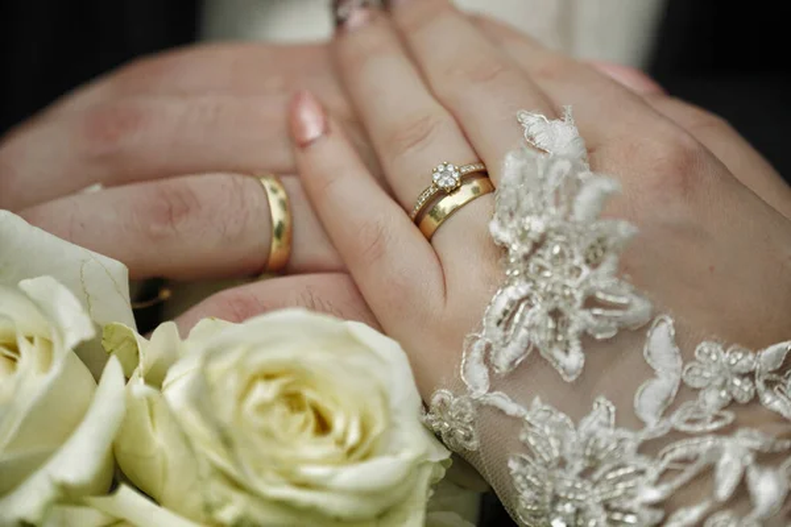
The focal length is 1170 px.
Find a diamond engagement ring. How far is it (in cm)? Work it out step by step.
Location: (444, 183)
Opposite edges: (409, 215), (483, 164)
Size in the image = √((483 - 409)² + (215 - 164)²) = 90 px
Real size ≈ 1.8 cm
Depth = focal length · real size / size in the image = 1170 · 1.8 / 90 = 23.4 cm
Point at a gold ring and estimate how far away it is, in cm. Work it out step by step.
Location: (277, 223)
Opposite edges: (274, 175), (280, 270)
Size in the image = √((280 - 274)² + (270 - 175)²) = 95 px
Real size ≈ 2.1 cm
Depth = focal length · real size / size in the image = 1170 · 2.1 / 95 = 25.9 cm
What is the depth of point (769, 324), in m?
0.211
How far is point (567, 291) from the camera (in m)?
0.204
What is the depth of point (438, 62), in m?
0.271
